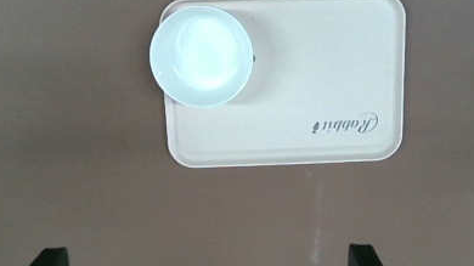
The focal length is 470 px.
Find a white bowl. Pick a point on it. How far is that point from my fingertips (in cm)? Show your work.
Where the fingertips would meet: pixel (211, 255), depth ≈ 16.4 cm
White bowl: pixel (201, 46), depth ≈ 57.9 cm
Forward = object depth - fingertip depth = 57.9 - 16.4 = 41.5 cm
Right of the fingertips ≈ -3.8 cm
Down from the fingertips ≈ -9.9 cm
Straight-line distance = sqrt(forward^2 + right^2 + down^2) = sqrt(41.5^2 + (-3.8)^2 + (-9.9)^2) = 42.8 cm
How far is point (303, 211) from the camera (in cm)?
64.1
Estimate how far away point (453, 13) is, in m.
0.59
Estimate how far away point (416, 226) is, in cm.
64.8
